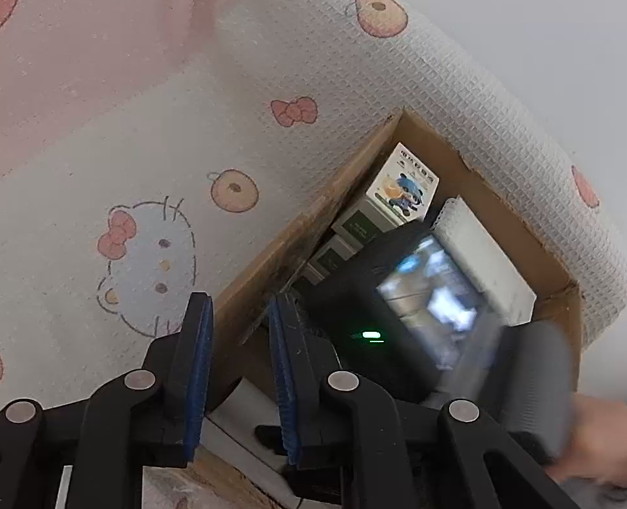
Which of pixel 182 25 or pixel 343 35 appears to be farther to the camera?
pixel 182 25

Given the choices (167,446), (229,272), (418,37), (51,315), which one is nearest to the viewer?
(167,446)

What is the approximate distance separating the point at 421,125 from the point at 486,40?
0.18m

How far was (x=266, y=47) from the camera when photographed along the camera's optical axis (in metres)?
0.37

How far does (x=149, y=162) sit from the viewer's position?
393 mm

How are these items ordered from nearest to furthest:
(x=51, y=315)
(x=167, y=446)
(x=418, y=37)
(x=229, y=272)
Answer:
(x=167, y=446)
(x=51, y=315)
(x=418, y=37)
(x=229, y=272)

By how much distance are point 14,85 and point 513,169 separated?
1.621ft

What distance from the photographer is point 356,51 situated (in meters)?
0.34

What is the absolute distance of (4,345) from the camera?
0.793 ft

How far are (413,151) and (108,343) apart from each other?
0.30 metres

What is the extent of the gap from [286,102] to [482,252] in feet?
0.84

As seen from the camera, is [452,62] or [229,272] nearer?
[452,62]

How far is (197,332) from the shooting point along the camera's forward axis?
99mm

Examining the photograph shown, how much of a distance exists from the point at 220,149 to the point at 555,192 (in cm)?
37.0

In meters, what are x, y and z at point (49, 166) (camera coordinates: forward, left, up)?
(0.328, 0.265, 0.084)

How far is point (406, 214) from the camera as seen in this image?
277mm

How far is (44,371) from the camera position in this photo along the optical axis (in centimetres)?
25.3

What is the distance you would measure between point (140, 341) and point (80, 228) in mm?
121

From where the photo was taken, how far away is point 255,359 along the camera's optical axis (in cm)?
31.7

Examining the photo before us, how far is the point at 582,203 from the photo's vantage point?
32.1 cm

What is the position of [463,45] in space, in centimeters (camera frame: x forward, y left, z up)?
(38.8, -18.3, 23.0)

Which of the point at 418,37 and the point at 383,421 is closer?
the point at 383,421

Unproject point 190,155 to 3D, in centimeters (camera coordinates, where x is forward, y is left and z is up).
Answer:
(42.4, 13.9, 11.2)
